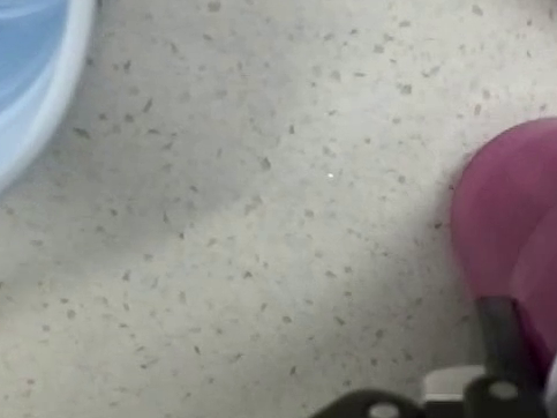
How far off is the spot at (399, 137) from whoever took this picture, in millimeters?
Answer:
241 millimeters
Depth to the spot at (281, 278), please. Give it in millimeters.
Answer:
256 millimeters
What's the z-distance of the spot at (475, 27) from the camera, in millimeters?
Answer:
231 millimeters
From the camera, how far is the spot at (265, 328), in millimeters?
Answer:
262 millimeters
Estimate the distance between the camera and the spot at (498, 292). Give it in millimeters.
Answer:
170 millimeters
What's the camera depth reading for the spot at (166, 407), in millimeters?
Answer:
271 millimeters
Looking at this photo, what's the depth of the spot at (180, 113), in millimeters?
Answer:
239 millimeters
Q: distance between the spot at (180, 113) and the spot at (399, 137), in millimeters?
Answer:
62 millimeters
